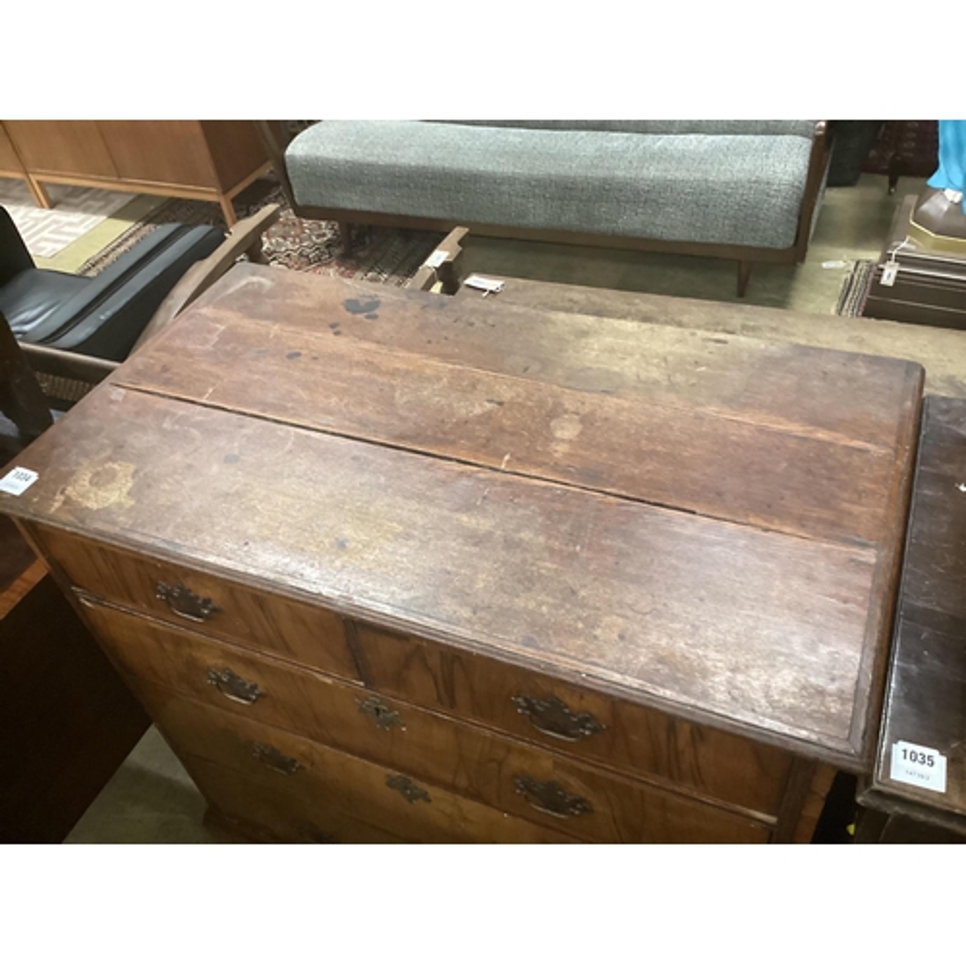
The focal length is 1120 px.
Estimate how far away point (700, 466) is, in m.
2.18
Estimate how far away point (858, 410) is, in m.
2.23
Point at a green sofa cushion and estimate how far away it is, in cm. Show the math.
Position in the image: (565, 176)
Endpoints: (286, 165), (800, 188)
Size in pixels = sqrt((800 - 286)^2 + (188 - 165)^2) = 515 px
True size ≈ 186.1 cm
Depth = focal length * true size / size in pixels = 1120 * 186.1 / 515 = 404.7 cm
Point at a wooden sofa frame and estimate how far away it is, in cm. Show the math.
Position in the image: (555, 236)
Endpoints: (284, 194), (810, 228)
Size in pixels = sqrt((810 - 284)^2 + (228 - 194)^2) = 527 px
True size ≈ 184.6 cm
Depth = focal length * true size / size in pixels = 1120 * 184.6 / 527 = 392.3 cm
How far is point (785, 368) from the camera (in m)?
2.31
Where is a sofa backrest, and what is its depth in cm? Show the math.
Position in the image: (661, 124)
Endpoints: (449, 120), (812, 128)
Size in pixels = sqrt((812 - 449)^2 + (128 - 120)^2) = 363 px
True size ≈ 129.7 cm
Depth = focal length * true size / size in pixels = 1120 * 129.7 / 363 = 400.2 cm
